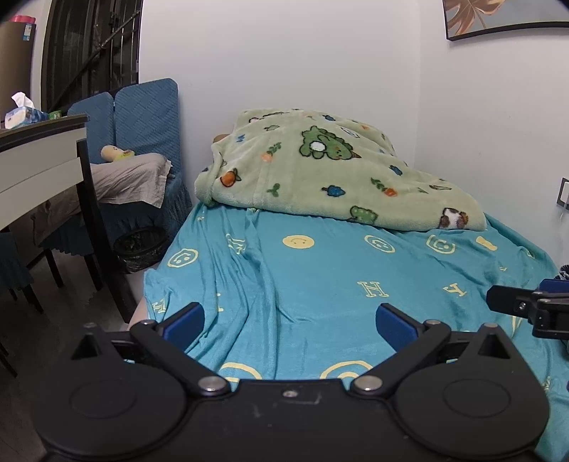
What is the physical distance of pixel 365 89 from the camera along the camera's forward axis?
1165mm

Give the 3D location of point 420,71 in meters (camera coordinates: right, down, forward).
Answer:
(0.717, -0.959, 1.109)

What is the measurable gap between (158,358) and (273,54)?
1.378 metres

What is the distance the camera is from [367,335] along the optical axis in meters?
0.341

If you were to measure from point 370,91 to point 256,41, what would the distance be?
0.635 metres

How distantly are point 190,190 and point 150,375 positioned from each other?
1.368 metres

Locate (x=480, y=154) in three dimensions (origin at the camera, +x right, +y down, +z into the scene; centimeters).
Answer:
(76.4, -36.0, 82.3)

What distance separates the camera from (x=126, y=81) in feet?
3.490

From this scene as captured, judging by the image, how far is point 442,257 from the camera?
1.766ft

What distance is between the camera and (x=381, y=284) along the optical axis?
17.77 inches

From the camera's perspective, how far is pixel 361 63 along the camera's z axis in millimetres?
1097

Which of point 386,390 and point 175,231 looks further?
point 175,231

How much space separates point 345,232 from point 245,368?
0.429 metres

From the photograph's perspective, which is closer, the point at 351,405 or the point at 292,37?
the point at 351,405

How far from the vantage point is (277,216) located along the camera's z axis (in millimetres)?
707

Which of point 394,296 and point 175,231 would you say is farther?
point 175,231

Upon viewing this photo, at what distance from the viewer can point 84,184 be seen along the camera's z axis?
0.583m

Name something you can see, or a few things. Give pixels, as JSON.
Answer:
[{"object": "table", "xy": [39, 156]}]
